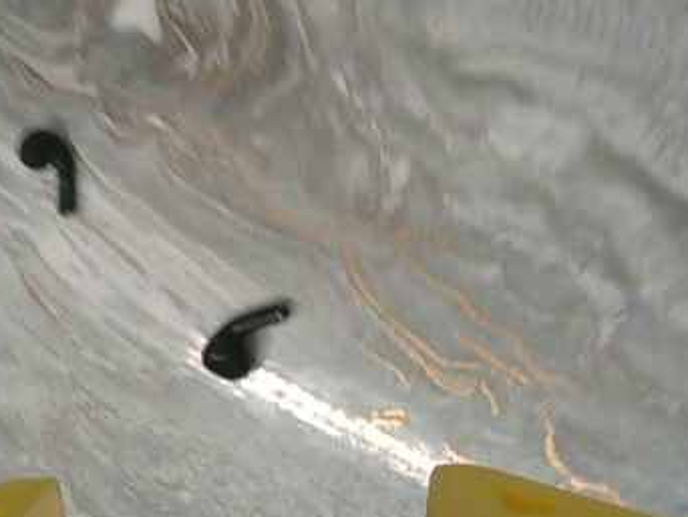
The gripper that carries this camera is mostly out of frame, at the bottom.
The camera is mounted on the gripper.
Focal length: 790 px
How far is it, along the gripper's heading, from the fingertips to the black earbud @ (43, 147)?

About 19.2 cm.

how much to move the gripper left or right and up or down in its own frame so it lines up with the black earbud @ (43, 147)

Left by 6.8 cm / down by 2.7 cm.

